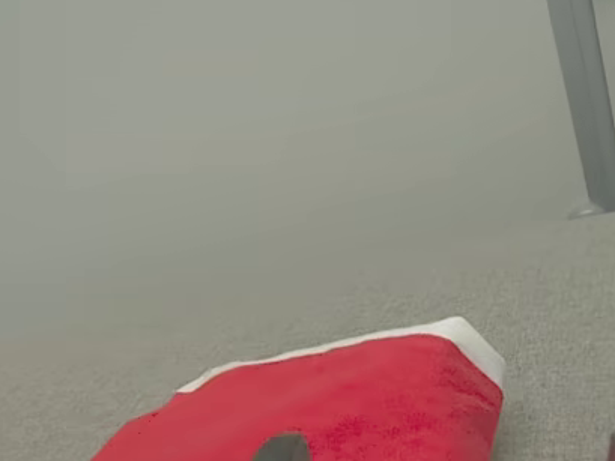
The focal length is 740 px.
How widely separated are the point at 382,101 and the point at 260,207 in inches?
6.61

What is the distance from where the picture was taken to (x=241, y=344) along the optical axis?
393 millimetres

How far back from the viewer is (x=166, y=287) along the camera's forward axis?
860 millimetres

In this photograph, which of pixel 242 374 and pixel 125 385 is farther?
pixel 125 385

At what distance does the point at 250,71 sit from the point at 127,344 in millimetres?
335

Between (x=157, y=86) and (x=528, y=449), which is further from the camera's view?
(x=157, y=86)

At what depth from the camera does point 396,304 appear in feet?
1.219

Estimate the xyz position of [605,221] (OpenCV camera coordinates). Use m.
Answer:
(0.155, -0.007, 0.380)

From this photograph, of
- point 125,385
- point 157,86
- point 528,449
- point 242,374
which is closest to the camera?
point 528,449

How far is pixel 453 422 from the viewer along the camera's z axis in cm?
21.0

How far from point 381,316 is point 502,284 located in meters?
0.061

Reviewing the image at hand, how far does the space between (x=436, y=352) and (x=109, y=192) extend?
64.4 cm

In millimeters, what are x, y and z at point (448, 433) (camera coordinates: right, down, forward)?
(40, 58, 206)

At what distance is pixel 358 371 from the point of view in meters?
0.225

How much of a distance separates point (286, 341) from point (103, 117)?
0.467 meters

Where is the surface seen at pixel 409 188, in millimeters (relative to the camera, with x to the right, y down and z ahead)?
(97, -39, 720)

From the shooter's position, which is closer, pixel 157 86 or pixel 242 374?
pixel 242 374

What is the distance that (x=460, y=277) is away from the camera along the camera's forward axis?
1.236ft

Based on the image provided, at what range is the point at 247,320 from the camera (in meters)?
0.425

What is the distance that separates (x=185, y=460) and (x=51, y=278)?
0.720m

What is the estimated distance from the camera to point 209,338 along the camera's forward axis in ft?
1.373

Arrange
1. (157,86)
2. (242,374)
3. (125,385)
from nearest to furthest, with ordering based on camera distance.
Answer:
(242,374)
(125,385)
(157,86)

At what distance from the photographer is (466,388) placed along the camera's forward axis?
8.73 inches
